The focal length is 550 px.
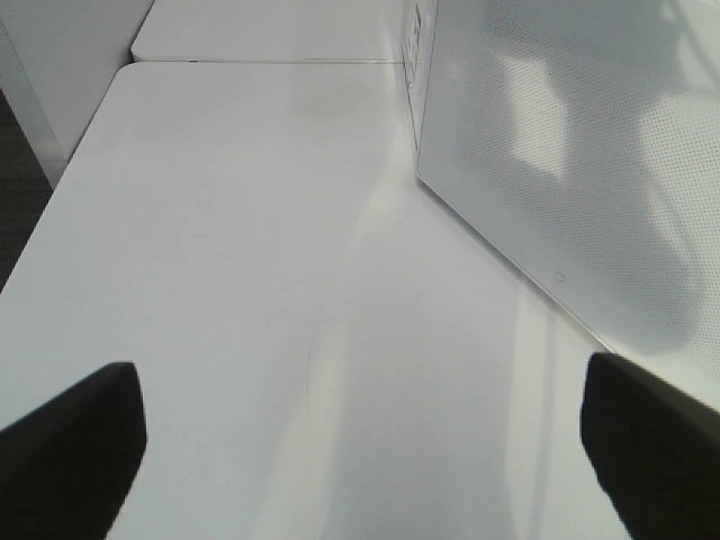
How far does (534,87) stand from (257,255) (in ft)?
0.88

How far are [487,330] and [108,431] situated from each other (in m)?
0.37

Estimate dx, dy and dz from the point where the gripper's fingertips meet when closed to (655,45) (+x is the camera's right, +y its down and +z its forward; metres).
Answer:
(0.161, -0.140, 0.183)

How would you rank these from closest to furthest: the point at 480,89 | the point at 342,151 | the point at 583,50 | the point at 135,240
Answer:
the point at 583,50 < the point at 480,89 < the point at 135,240 < the point at 342,151

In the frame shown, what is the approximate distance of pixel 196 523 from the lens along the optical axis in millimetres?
342

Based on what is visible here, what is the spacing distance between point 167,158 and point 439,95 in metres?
0.30

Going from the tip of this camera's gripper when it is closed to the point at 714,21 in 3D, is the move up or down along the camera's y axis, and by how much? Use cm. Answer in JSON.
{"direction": "up", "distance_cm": 14.1}

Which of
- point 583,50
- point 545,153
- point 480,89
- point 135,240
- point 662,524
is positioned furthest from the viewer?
point 135,240

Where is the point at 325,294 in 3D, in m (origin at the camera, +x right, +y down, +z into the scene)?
(-0.027, 0.041, 0.466)

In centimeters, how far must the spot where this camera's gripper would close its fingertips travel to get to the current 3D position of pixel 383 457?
27.4

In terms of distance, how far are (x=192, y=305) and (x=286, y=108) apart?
296mm

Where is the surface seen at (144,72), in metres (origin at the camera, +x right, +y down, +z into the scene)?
(-0.271, -0.220, 0.711)

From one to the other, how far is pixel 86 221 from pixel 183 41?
0.35 m

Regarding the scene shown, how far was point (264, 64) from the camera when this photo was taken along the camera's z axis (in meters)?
0.72

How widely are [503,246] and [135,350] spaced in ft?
1.03

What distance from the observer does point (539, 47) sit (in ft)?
1.22

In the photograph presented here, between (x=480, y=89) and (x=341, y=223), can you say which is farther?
(x=341, y=223)

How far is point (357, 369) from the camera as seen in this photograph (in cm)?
41.7

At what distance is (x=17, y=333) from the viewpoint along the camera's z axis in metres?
0.44

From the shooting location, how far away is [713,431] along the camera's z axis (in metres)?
0.09

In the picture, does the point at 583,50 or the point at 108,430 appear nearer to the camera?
the point at 108,430

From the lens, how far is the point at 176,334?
43.8 cm

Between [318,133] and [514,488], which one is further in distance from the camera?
[318,133]

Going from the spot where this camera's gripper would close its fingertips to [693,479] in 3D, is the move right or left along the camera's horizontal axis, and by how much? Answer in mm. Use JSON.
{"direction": "right", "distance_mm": 51}

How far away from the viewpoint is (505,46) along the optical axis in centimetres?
40.0

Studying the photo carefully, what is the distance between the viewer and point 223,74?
27.85 inches

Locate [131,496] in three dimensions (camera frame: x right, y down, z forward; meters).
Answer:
(-0.143, 0.158, 0.353)
